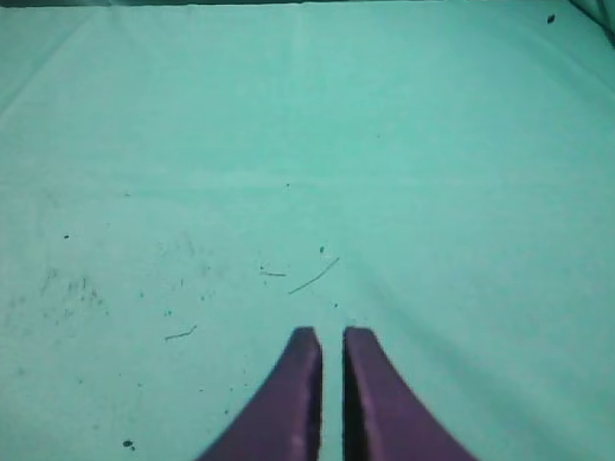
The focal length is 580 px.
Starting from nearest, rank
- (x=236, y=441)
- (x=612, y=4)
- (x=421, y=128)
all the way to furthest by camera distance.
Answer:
(x=236, y=441) < (x=421, y=128) < (x=612, y=4)

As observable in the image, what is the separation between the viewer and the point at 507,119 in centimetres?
43.5

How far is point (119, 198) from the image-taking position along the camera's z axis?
0.385 metres

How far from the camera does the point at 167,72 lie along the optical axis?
0.524m

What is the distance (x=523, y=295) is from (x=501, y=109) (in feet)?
0.642

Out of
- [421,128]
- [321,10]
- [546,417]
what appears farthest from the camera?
[321,10]

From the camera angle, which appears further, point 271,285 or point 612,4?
point 612,4

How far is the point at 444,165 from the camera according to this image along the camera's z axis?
1.295ft

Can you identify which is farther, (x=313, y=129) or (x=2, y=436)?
(x=313, y=129)

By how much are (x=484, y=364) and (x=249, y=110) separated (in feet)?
0.924

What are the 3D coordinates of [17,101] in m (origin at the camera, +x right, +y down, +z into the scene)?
(-0.242, -0.108, 0.495)

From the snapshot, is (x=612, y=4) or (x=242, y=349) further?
(x=612, y=4)

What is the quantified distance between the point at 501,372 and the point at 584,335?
0.161ft

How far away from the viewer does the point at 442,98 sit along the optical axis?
46.3 cm

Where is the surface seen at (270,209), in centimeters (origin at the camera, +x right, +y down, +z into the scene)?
(-2.3, -1.4, 36.9)

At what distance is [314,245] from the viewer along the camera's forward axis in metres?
0.341

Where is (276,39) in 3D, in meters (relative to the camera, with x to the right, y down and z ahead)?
(-0.030, -0.189, 0.569)

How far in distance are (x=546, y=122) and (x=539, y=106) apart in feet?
0.081

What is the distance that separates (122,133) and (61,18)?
278 mm

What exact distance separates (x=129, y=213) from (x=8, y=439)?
0.493 feet

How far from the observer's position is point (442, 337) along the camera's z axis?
0.286 m

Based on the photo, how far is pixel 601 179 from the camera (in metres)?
0.374

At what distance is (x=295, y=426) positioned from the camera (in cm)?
8.1
